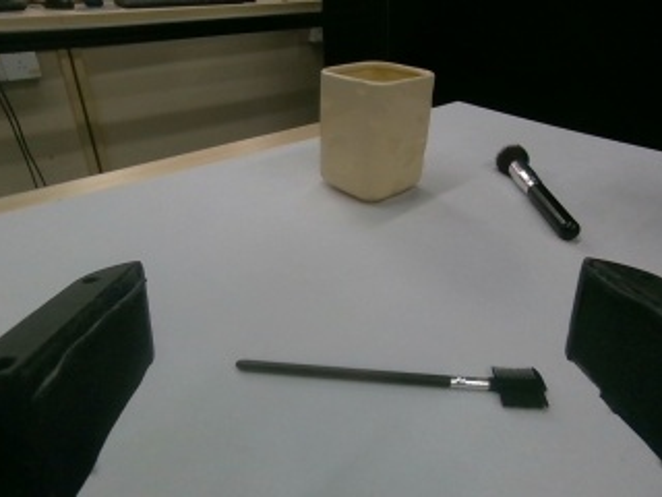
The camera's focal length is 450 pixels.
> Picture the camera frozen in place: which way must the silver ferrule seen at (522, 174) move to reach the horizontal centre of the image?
left
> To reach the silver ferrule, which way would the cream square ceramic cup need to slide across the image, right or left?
right
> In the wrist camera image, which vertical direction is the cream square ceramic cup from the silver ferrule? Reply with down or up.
up
